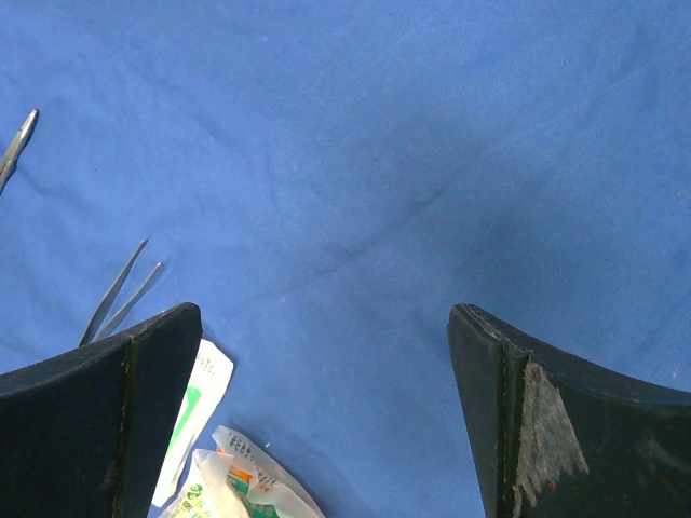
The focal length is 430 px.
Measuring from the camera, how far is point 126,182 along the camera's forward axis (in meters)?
0.270

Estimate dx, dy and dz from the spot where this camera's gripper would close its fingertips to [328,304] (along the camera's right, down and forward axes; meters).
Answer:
(-0.001, 0.006, 0.079)

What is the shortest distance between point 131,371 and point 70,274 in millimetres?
244

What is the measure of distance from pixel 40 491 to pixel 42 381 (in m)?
0.018

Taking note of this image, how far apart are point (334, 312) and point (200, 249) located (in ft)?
0.302

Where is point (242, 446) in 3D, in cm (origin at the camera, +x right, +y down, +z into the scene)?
(-6.0, 10.6, 24.4)

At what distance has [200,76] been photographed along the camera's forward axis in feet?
0.804

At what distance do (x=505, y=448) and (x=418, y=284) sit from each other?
4.60 inches

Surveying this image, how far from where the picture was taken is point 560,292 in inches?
7.47

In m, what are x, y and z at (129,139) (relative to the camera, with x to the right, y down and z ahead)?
(-0.138, -0.078, 0.267)

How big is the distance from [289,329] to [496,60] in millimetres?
170

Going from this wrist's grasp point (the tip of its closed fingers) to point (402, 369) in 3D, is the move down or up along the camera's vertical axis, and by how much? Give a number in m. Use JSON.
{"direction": "down", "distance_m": 0.038}

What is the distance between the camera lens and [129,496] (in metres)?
0.097

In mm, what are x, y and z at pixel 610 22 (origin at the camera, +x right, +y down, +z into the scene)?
(110, -100, 175)

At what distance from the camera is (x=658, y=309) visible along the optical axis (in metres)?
0.177

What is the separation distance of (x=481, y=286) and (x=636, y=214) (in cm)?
7.1

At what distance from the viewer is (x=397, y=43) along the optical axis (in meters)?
0.205

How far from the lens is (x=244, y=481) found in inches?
8.88

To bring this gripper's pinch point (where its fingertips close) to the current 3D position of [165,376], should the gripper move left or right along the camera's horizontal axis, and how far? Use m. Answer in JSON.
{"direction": "left", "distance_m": 0.042}

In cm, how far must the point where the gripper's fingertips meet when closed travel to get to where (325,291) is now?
8.0

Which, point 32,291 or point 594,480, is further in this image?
point 32,291

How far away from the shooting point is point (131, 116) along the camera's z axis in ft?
0.868

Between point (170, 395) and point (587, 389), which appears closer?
point (587, 389)

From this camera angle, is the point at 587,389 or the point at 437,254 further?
the point at 437,254

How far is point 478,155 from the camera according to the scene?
0.197 metres

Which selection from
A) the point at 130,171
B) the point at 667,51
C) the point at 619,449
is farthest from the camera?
the point at 130,171

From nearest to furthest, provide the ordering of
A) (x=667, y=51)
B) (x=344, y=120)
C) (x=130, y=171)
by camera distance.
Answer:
(x=667, y=51) → (x=344, y=120) → (x=130, y=171)
